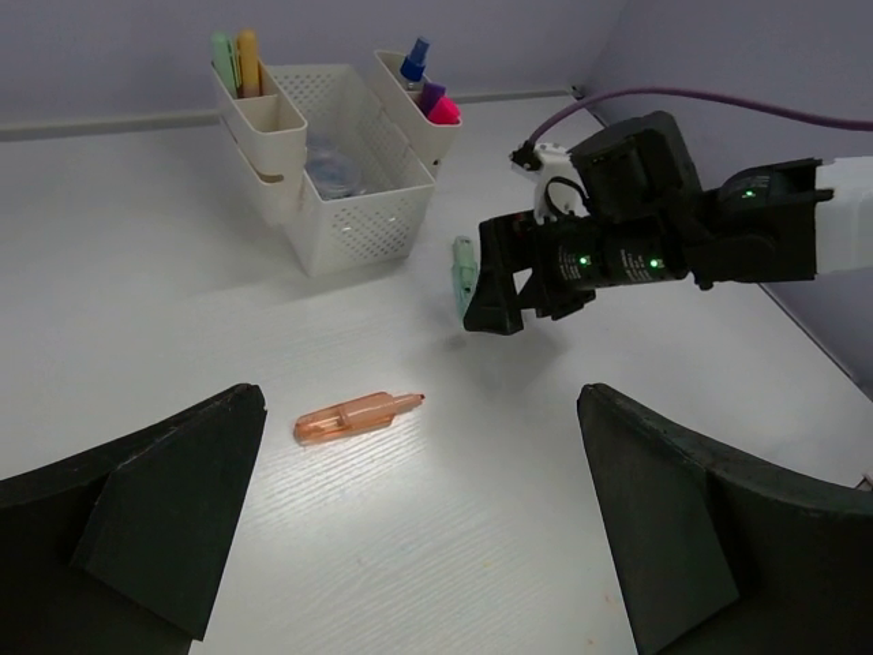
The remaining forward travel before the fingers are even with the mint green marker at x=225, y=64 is 38.4 centimeters.
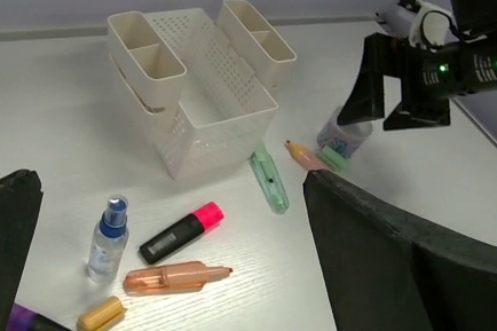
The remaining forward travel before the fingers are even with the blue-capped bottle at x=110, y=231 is 9.0 centimeters.
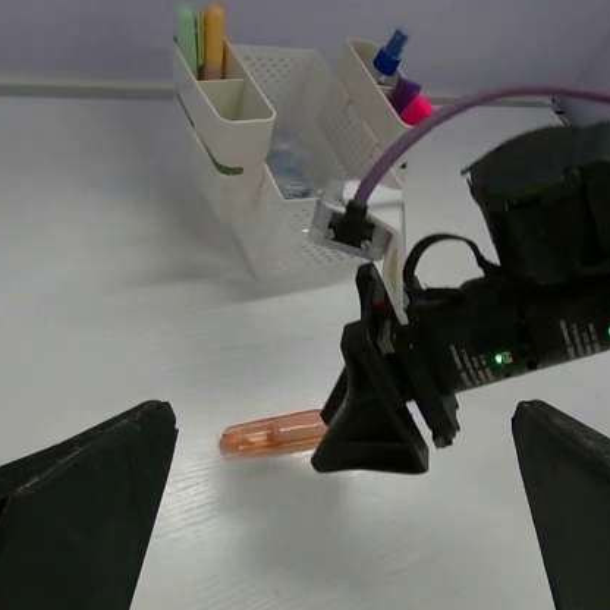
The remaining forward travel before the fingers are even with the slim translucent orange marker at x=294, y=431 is 14.5 centimeters.
